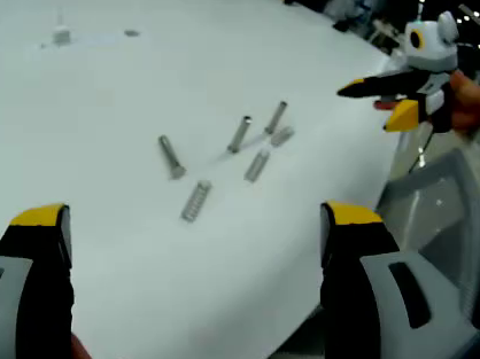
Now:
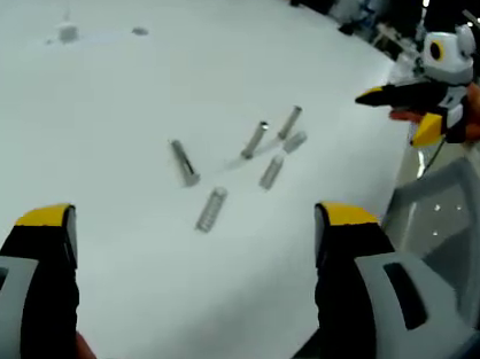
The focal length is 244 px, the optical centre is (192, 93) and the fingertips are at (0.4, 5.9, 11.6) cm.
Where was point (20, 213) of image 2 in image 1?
[15, 213]
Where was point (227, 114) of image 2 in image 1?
[214, 110]
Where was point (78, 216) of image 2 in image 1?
[72, 216]
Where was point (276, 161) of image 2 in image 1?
[262, 154]
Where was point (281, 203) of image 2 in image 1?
[268, 195]
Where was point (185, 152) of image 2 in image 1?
[172, 147]
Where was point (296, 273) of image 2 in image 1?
[285, 265]
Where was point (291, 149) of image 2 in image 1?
[278, 143]
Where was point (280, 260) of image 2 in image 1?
[269, 253]
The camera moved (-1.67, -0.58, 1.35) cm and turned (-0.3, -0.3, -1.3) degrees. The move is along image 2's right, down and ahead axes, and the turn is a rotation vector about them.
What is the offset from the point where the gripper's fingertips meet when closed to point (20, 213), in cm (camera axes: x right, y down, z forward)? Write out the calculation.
Match in image 1: (15, 213)
Lens distortion: too large to triangulate
Depth ≈ 17.1 cm
Right of the camera ≈ -16.6 cm
Down from the camera ≈ 11.6 cm
Offset = (right, down, depth) - fingertips = (-16.6, 11.6, 17.1) - (0.4, 5.9, 11.6) = (-17.0, 5.7, 5.5) cm
Between the fingers? no
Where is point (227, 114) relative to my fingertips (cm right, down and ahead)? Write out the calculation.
Match in image 1: (214, 110)
Lens distortion: small
With the camera's turn undone = (214, 110) rotated by (0.3, 0.3, 1.3) degrees = (215, 109)
Parallax in x = 215 - 227 = -12 px
Pixels from centre = 215 - 192 = 23 px
Depth = (focal length * move right - pixels from centre * move ahead) / parallax = (244 * (-1.67) - 23 * 1.35) / (-12) = (-407.48 - 31.05) / (-12) = -438.53 / (-12) = 36.5 cm
Right of the camera ≈ 5.4 cm
Down from the camera ≈ 3.0 cm
Offset = (right, down, depth) - fingertips = (5.4, 3.0, 36.5) - (0.4, 5.9, 11.6) = (5.0, -2.9, 24.9) cm
Between the fingers? no
